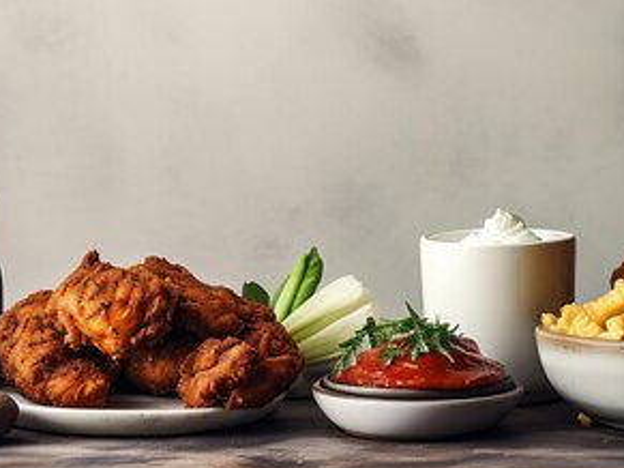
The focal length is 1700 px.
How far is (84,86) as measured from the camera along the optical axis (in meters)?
4.21

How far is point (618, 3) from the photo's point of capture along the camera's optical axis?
4032 mm

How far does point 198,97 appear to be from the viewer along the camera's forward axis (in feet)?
13.7

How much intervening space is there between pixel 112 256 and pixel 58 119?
0.36m

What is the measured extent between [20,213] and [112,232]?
0.23m

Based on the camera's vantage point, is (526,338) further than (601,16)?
No

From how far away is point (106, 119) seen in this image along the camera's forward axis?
422 centimetres

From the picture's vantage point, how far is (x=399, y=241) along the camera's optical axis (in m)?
4.20

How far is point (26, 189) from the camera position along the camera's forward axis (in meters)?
4.26

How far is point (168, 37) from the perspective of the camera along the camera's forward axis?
415 cm

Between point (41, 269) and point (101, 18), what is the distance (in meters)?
0.64

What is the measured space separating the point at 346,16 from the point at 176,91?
17.9 inches

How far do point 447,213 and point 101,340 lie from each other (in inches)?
83.1

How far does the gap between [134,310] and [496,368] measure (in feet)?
1.50

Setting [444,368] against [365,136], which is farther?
[365,136]

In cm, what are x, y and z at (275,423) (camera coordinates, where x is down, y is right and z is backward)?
(25, -5, -223)

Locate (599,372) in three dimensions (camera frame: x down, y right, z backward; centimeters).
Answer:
(17, 35, -206)

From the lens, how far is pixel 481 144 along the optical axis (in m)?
4.12

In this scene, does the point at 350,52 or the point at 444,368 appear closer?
the point at 444,368

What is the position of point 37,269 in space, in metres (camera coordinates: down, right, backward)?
(0.09, -0.68, -4.28)

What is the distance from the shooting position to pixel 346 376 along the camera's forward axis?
6.99 feet
